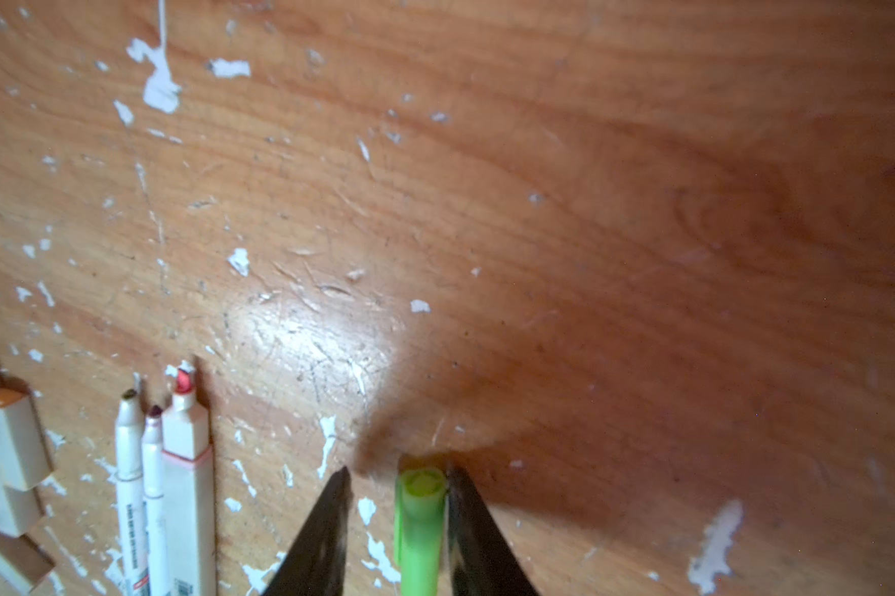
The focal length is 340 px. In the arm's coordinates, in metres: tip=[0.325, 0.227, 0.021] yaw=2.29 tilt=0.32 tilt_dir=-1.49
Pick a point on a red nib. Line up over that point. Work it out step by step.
Red nib: pixel (184, 382)
Spot straight below the gripper: (395, 485)
Offset right in the picture ≈ -0.065 m
Offset up in the picture ≈ 0.021 m
Picture right, in the arm's axes = (cos(yaw), sin(yaw)) = (cos(2.29), sin(2.29)) = (-0.659, 0.752)
Picture up, in the arm's axes = (-sin(yaw), cos(yaw)) = (-0.752, -0.659)
Move = offset right * picture right + offset up * picture up = -0.065 * (-0.659, 0.752) + 0.021 * (-0.752, -0.659) = (0.027, -0.063) m
Goal = tip + move = (0.325, 0.227) + (0.027, -0.063) = (0.352, 0.164) m
Length of the move = sqrt(0.027^2 + (-0.063)^2) = 0.069 m
Lined up already (within 0.02 m)? 0.069 >= 0.02, so no
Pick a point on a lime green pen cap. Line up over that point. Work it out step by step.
Lime green pen cap: pixel (421, 485)
Spot straight below the gripper: (395, 485)
Offset right in the picture ≈ 0.007 m
Offset up in the picture ≈ 0.002 m
Picture right, in the arm's axes = (cos(yaw), sin(yaw)) = (cos(2.29), sin(2.29)) = (-0.659, 0.752)
Picture up, in the arm's axes = (-sin(yaw), cos(yaw)) = (-0.752, -0.659)
Move = offset right * picture right + offset up * picture up = 0.007 * (-0.659, 0.752) + 0.002 * (-0.752, -0.659) = (-0.006, 0.004) m
Goal = tip + move = (0.325, 0.227) + (-0.006, 0.004) = (0.319, 0.231) m
Length of the move = sqrt((-0.006)^2 + 0.004^2) = 0.007 m
Lined up already (within 0.02 m)? 0.007 < 0.02, so yes
